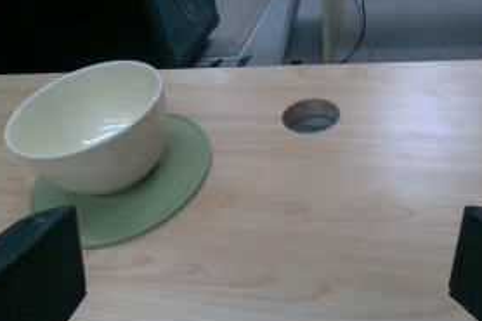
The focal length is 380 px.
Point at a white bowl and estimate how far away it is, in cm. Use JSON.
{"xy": [85, 129], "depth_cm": 34.0}
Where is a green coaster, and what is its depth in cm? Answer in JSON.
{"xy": [120, 216], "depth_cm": 28.4}
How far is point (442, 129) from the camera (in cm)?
28.4
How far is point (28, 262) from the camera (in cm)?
6.9
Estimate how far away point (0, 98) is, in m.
0.483
